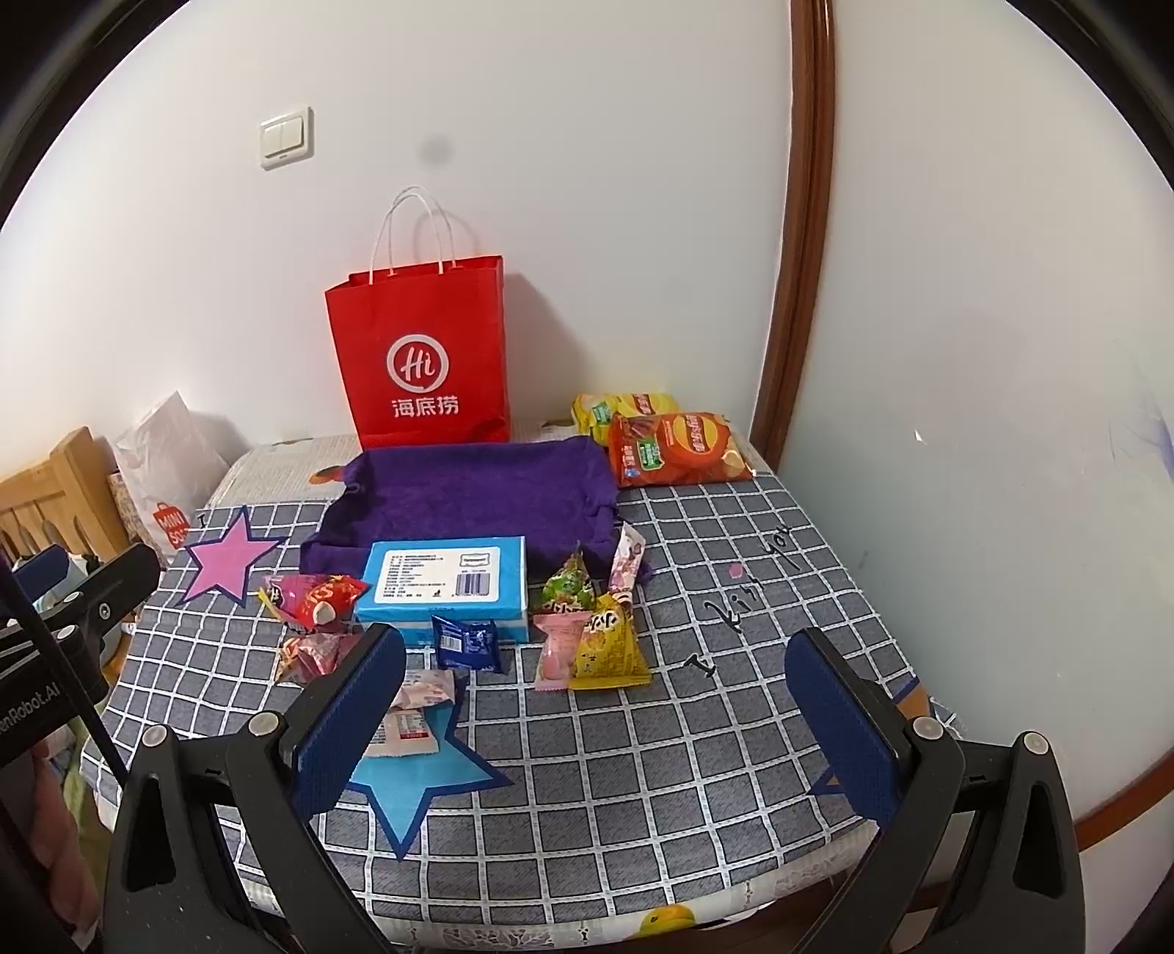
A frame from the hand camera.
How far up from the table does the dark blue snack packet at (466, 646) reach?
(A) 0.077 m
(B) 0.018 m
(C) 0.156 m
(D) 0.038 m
D
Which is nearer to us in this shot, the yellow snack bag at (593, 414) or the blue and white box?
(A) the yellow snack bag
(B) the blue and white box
B
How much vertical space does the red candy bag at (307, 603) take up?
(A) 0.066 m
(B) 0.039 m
A
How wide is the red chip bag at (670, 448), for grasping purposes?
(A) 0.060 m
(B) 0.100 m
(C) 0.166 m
B
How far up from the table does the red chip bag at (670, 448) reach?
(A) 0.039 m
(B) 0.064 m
B
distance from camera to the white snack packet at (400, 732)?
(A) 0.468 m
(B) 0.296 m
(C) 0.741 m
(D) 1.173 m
B
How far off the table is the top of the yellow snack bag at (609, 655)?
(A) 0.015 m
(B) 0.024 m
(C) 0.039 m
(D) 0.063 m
D
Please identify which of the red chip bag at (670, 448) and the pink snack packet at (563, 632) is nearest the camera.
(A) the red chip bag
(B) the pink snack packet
B
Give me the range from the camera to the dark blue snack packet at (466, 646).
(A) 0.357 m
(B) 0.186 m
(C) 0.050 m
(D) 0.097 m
A
